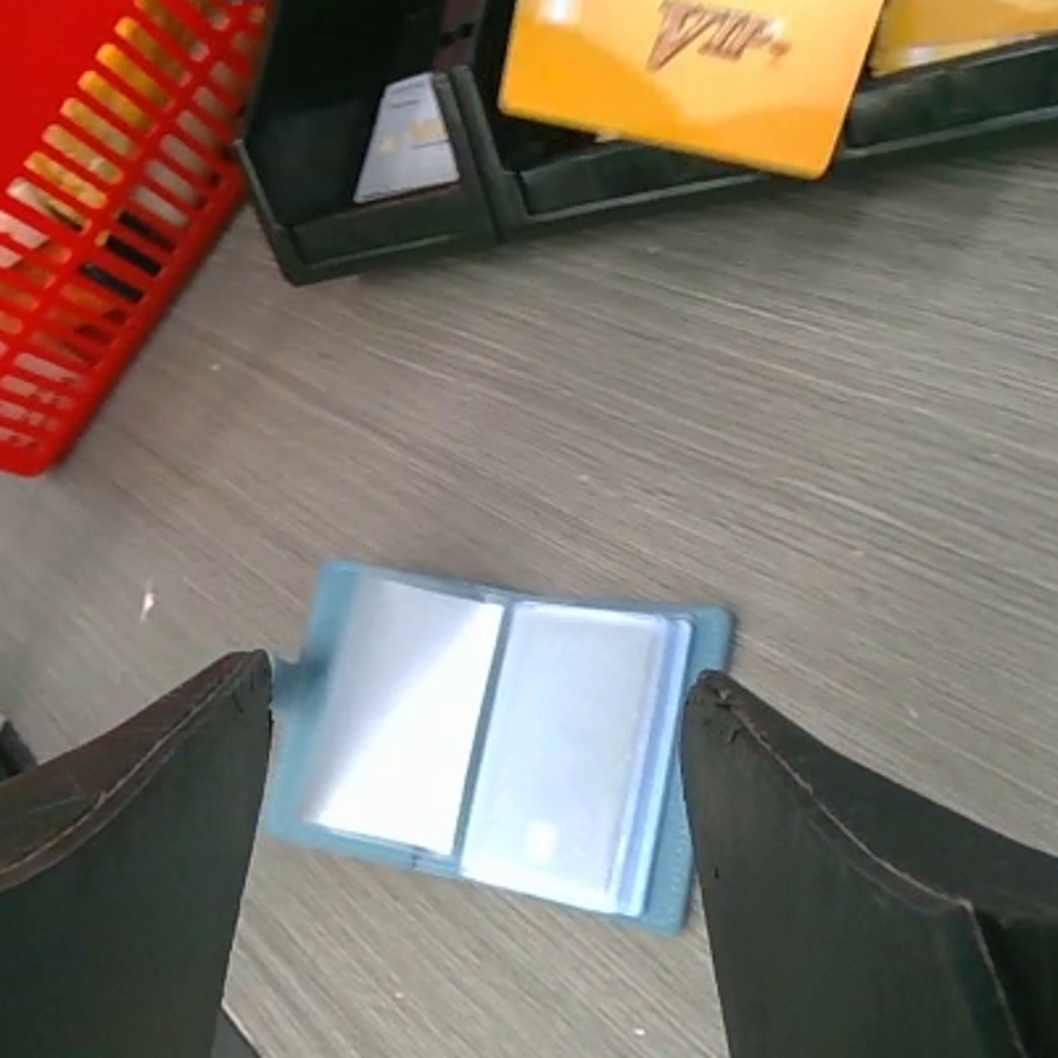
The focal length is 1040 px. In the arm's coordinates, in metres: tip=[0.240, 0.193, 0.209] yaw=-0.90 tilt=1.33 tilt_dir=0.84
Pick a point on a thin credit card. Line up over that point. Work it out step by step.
Thin credit card: pixel (700, 40)
Going straight down, the gripper lands at: (838, 847)
Offset right in the image ≈ 0.026 m (measured in the arm's xy plane; from this camera angle, the point appears left of the landing spot)
Offset up in the image ≈ 0.170 m
Image right, in the arm's axes = (cos(yaw), sin(yaw)) = (cos(-0.90), sin(-0.90)) = (0.622, -0.783)
Image up, in the arm's axes = (-sin(yaw), cos(yaw)) = (0.783, 0.622)
Move = offset right · image right + offset up · image up = 0.026 · (0.622, -0.783) + 0.170 · (0.783, 0.622) = (0.149, 0.085) m
New position = tip + move = (0.240, 0.193) + (0.149, 0.085) = (0.389, 0.278) m
Length of the move = √(0.149² + 0.085²) = 0.172 m
Lined up before moving (within 0.02 m)? 0.172 ≥ 0.02, so no
